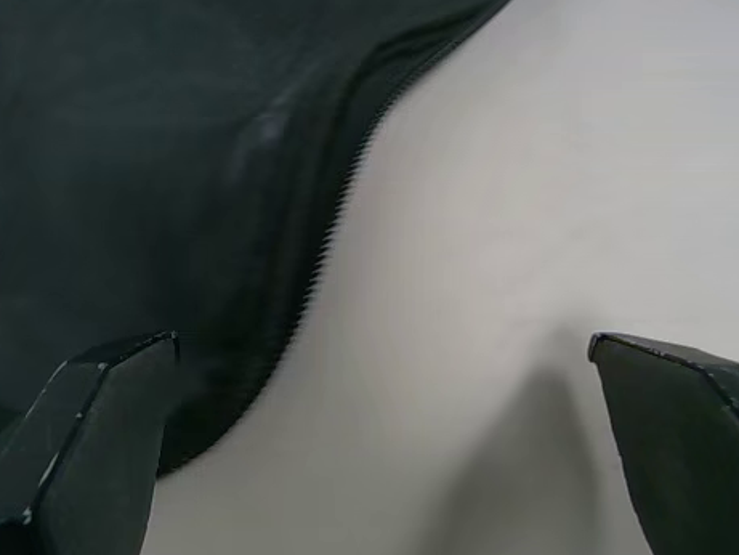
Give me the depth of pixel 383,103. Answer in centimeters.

14.3 centimeters

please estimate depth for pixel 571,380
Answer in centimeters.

11.6 centimeters

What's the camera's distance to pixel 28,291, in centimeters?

12.8 centimeters

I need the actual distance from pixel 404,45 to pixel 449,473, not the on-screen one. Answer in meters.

0.096 meters

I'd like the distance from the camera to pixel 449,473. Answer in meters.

0.109 meters

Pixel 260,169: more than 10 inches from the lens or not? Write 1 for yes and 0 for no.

0

